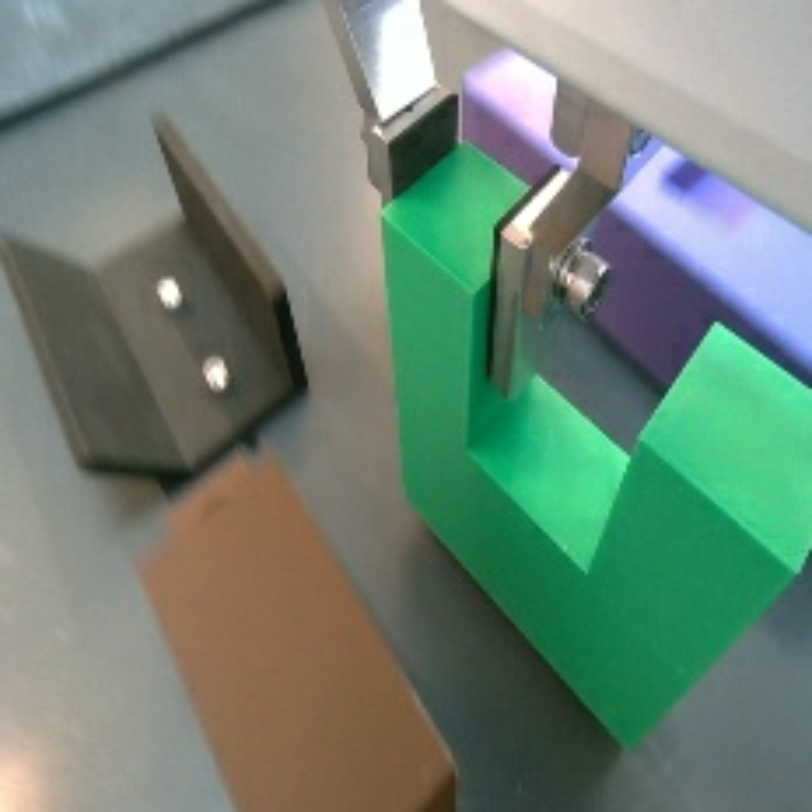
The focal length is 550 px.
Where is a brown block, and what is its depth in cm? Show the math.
Location: (330, 764)
Edges: (203, 727), (390, 651)
Apparent size = sqrt((390 - 203)**2 + (727 - 651)**2) = 202 px
Actual size ~ 3.2 cm
Distance = focal length * actual size / apparent size = 550 * 3.2 / 202 = 8.7 cm
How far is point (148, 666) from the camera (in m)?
0.194
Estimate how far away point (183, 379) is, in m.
0.244
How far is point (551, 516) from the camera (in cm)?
14.8
